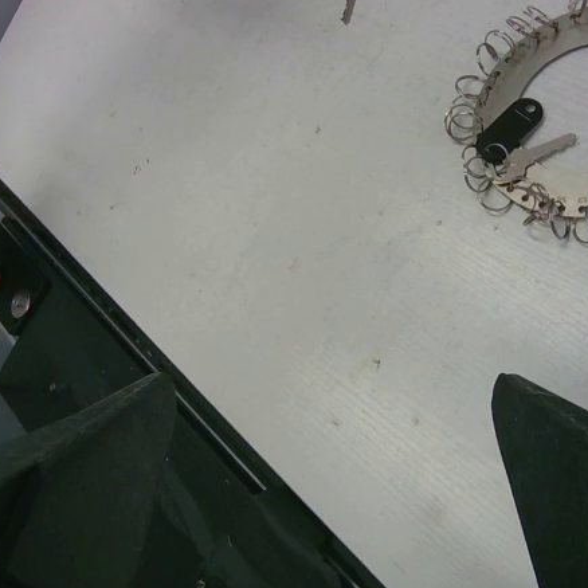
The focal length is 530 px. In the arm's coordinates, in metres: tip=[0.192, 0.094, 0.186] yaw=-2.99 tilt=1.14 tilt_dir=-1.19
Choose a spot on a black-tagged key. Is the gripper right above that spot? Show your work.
Black-tagged key: pixel (520, 120)
Where the gripper would land: (479, 412)
Offset right in the picture ≈ 0.039 m
Offset up in the picture ≈ 0.180 m
Picture right, in the arm's axes = (cos(yaw), sin(yaw)) = (cos(-2.99), sin(-2.99)) = (-0.989, -0.151)
Picture up, in the arm's axes = (-sin(yaw), cos(yaw)) = (0.151, -0.989)
Move = offset right × picture right + offset up × picture up = 0.039 × (-0.989, -0.151) + 0.180 × (0.151, -0.989) = (-0.011, -0.184) m
Goal = tip + move = (0.192, 0.094) + (-0.011, -0.184) = (0.181, -0.090) m
Length of the move = √((-0.011)² + (-0.184)²) = 0.184 m
Lined up (within 0.02 m)? 0.184 ≥ 0.02, so no
